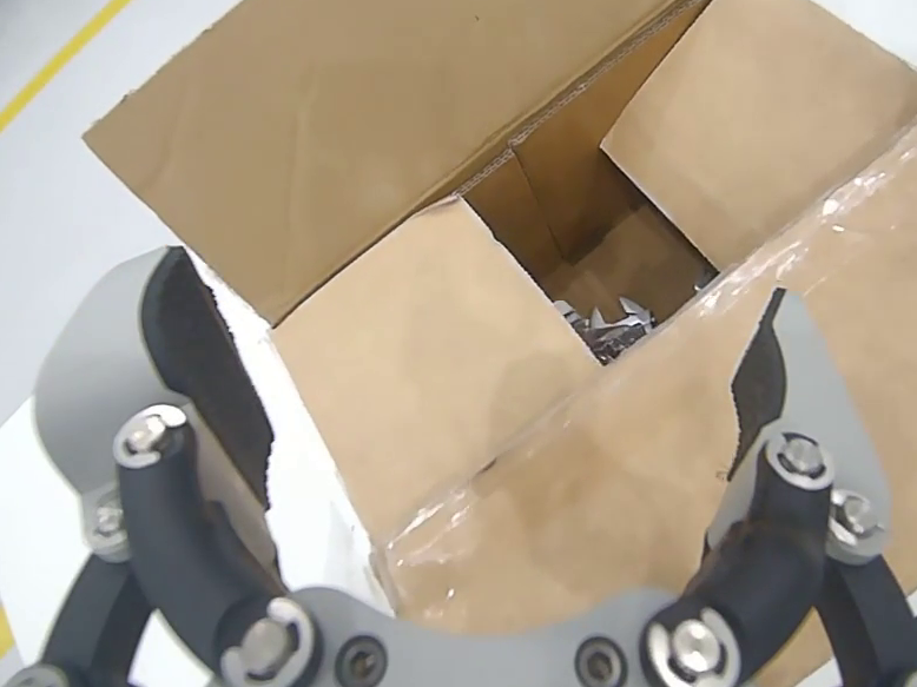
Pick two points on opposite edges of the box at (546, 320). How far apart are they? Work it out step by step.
Physical span ~ 31.0 cm
Edges: (347, 486), (877, 47)
Apparent span = sqrt((877 - 347)**2 + (486 - 47)**2) = 688 px
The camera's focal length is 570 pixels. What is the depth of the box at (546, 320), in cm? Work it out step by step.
Distance from the camera = focal length * physical span / apparent span = 570 * 31.0 / 688 = 25.7 cm
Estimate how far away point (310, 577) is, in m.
0.39
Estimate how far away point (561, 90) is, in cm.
28.8
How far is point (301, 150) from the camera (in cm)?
26.4
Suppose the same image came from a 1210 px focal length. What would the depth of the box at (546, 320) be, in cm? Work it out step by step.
Distance from the camera = focal length * physical span / apparent span = 1210 * 31.0 / 688 = 54.5 cm
